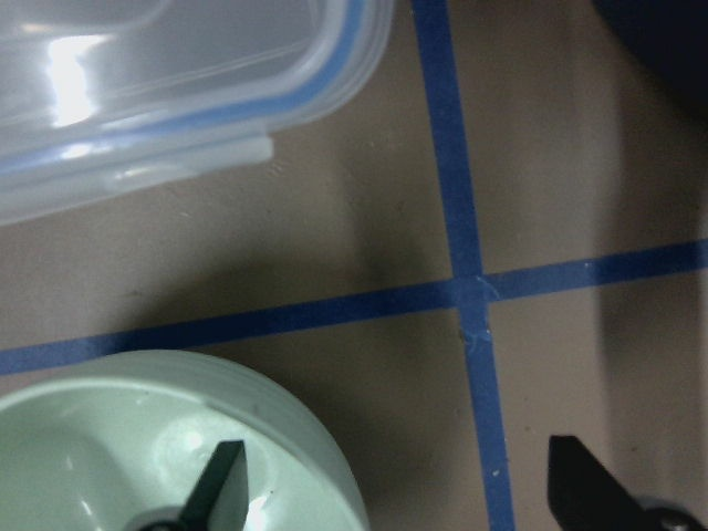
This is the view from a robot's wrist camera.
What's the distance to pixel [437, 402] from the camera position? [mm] 187 millimeters.
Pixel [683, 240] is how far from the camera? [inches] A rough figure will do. 6 inches.
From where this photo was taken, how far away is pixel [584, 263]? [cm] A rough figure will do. 17 centimeters.
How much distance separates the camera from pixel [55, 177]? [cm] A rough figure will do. 10 centimeters.
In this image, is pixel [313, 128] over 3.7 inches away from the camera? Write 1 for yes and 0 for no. 1
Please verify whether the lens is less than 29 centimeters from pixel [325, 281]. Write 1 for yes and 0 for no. 1
